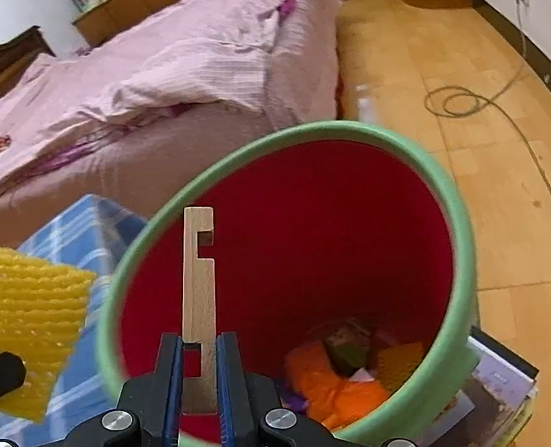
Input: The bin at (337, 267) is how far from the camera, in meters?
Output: 0.377 m
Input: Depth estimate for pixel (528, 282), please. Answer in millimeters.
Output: 725 mm
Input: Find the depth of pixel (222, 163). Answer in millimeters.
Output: 317 mm
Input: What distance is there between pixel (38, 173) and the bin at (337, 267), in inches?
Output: 39.3 in
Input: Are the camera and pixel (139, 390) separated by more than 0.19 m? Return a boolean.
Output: false
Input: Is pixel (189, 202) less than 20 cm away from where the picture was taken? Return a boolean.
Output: false
